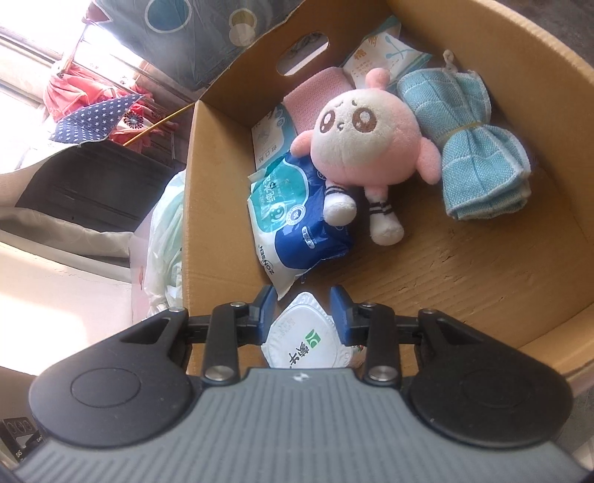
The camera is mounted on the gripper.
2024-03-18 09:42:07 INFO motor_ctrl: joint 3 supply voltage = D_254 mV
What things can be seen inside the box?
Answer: A round plush toy, cloths, a blue and white packet, and a white container with a green logo
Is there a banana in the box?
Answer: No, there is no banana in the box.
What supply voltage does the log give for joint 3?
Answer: D_254 mV
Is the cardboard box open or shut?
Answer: The cardboard box is open.
What's the depth of the yogurt cup seen at (308, 338) in this frame? Spell it out.
Answer: Eighteen centimetres.
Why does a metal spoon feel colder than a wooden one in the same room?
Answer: Metal conducts heat away from your hand faster than wood does.
